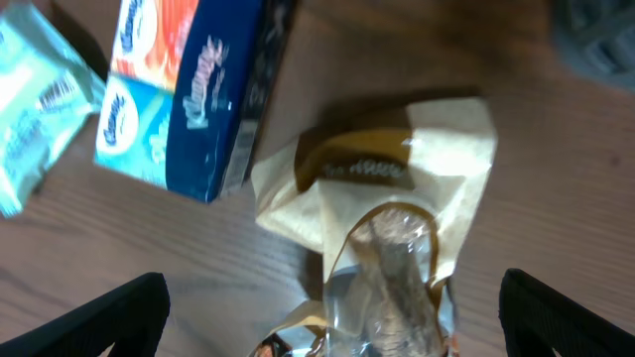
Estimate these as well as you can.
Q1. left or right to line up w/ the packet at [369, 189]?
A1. Right

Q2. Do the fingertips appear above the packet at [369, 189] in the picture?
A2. No

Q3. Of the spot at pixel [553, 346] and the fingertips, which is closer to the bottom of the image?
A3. The spot at pixel [553, 346]

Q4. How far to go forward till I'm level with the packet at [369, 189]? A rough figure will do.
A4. ~8 centimetres

